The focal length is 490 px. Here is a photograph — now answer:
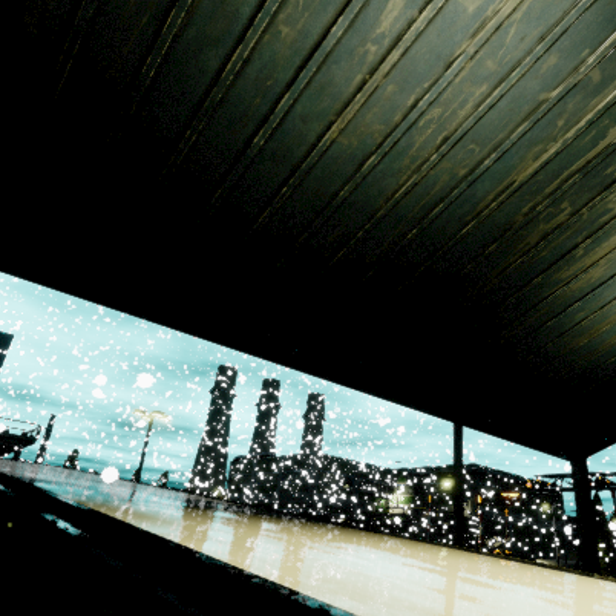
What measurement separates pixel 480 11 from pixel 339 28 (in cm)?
108

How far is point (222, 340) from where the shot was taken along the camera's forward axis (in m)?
5.99

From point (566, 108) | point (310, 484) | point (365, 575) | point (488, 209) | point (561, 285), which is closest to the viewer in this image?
point (365, 575)

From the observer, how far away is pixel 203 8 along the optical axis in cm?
346

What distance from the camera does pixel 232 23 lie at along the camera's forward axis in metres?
3.55

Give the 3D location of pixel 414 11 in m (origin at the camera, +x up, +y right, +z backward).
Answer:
(2.17, 0.79, -3.63)

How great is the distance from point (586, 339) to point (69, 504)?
7.16 metres

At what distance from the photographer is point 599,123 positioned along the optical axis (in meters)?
4.50

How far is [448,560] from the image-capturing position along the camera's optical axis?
98.4 inches

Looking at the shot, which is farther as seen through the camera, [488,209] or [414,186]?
[488,209]

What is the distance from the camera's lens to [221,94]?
3887 mm

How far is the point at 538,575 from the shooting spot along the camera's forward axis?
2.39 m

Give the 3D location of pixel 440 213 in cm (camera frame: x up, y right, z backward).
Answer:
(96, 138, -502)

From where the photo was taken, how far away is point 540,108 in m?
4.31

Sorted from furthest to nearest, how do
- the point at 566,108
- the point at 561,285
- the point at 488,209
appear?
the point at 561,285 > the point at 488,209 > the point at 566,108

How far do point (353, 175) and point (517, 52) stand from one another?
1641mm

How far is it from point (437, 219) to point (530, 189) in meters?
0.99

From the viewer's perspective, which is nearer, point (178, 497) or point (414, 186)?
point (414, 186)

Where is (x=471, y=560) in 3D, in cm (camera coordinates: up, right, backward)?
(-145, 94, -273)

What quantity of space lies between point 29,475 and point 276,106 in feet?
14.3

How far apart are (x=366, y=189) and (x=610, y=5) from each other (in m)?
2.35

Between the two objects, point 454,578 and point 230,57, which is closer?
point 454,578

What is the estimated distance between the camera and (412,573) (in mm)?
1704
